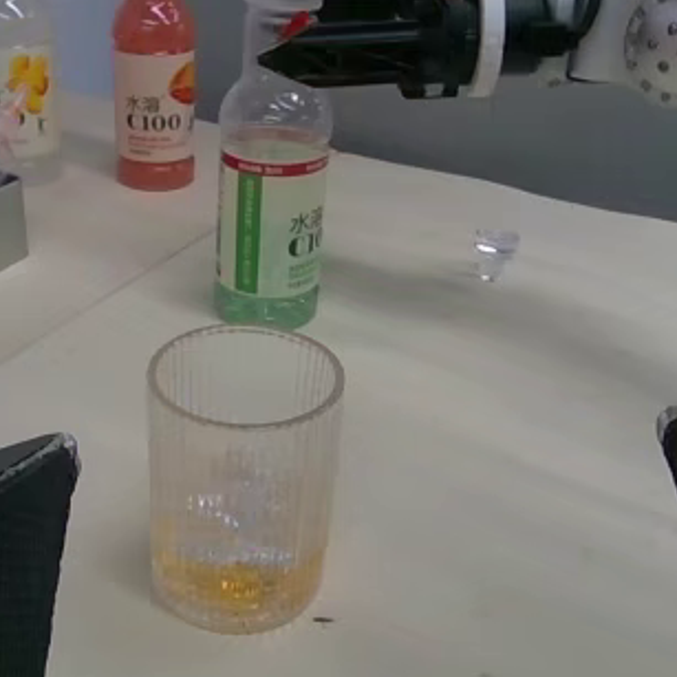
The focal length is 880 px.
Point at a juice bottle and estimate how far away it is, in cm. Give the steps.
Location: (151, 34)
Endpoints: (115, 51), (192, 51)
Apparent size = 192 - 115 = 77 px
Actual size ~ 5.7 cm
Distance = focal length * actual size / apparent size = 880 * 5.7 / 77 = 65.1 cm
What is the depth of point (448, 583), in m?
0.348
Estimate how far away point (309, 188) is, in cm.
47.4
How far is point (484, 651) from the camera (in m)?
0.319
